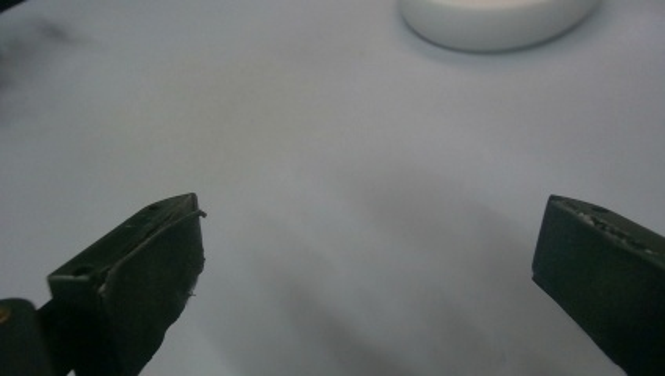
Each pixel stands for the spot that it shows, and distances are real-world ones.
the spot at pixel 592,19 / the spot at pixel 643,110 distance - 7.9 centimetres.
the spot at pixel 74,71 / the spot at pixel 615,49 distance - 39.2 centimetres.
the spot at pixel 359,124 / the spot at pixel 352,140 distance - 1.2 centimetres.
range to the spot at pixel 615,49 - 18.2 centimetres.
far object the spot at pixel 312,88 vs the spot at pixel 643,110 - The spot at pixel 312,88.
